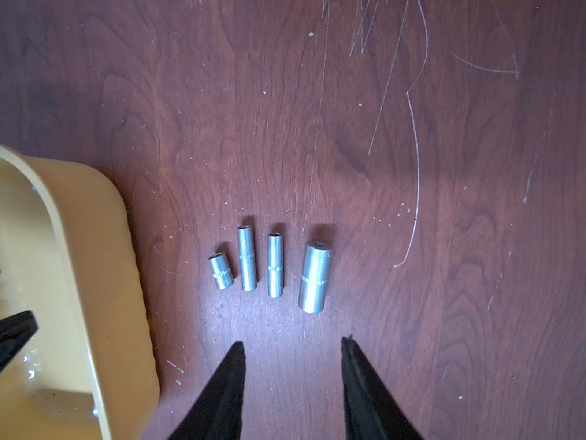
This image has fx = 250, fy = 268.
how about the spot at (458, 227), is it farther than 370 mm from the camera
True or false? False
Guess how far the spot at (538, 321) is from the lens. (in mm) Approx. 172 mm
The spot at (451, 33) is how far from the camera, in mm? Approx. 149 mm
Taking depth into account, what's the distance between the spot at (74, 177) and the spot at (458, 227), in mm? Approx. 266 mm
What's the distance to the spot at (217, 241) from the camera position, in mm? Approx. 198 mm
Who's farther from the camera here, the spot at (162, 41) or the spot at (178, 350)? The spot at (178, 350)
What is the distance between the spot at (162, 41) and the spot at (217, 241), measured point to point, in mm? Approx. 142 mm
depth from camera for the spot at (74, 177)
(in mm) Approx. 170 mm
